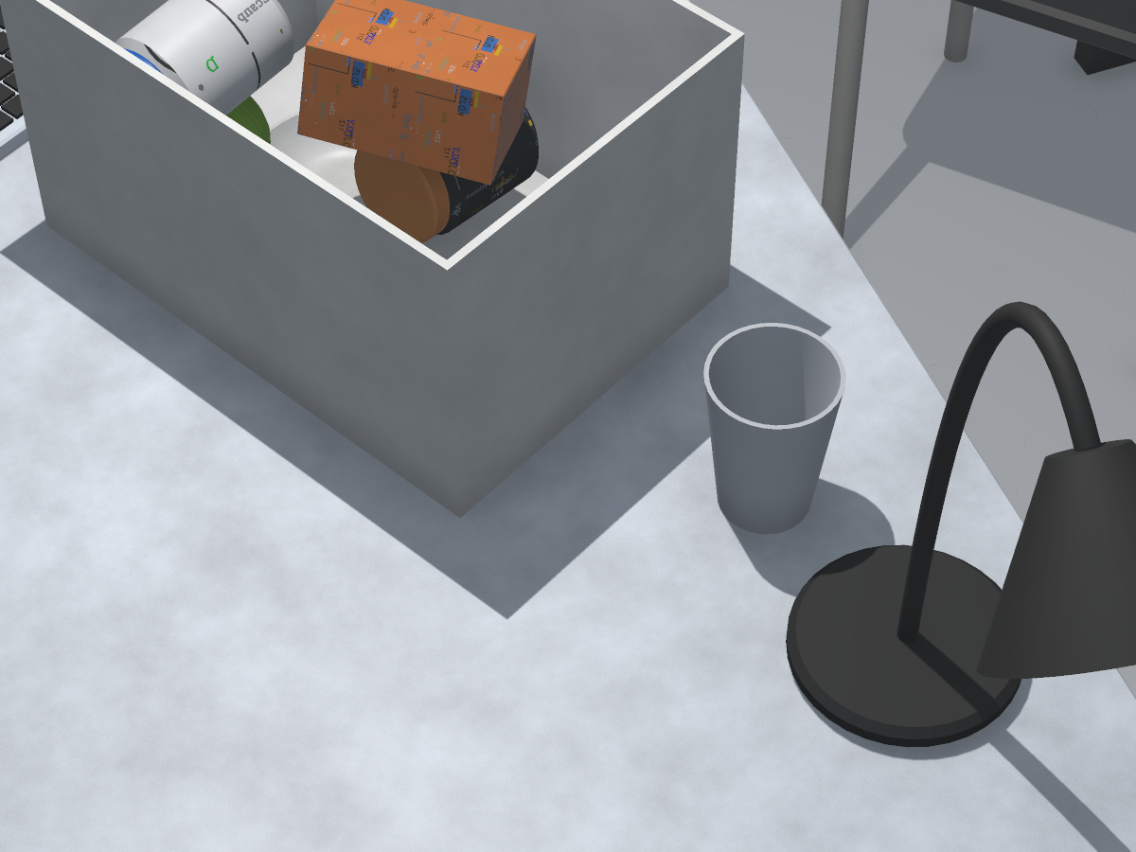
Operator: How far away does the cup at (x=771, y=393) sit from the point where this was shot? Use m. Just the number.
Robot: 1.64
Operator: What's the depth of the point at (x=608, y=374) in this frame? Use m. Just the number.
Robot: 1.71
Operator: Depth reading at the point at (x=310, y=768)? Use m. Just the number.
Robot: 1.54
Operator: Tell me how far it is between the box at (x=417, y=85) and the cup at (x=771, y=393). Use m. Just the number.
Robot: 0.29
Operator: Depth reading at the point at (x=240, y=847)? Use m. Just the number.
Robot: 1.51
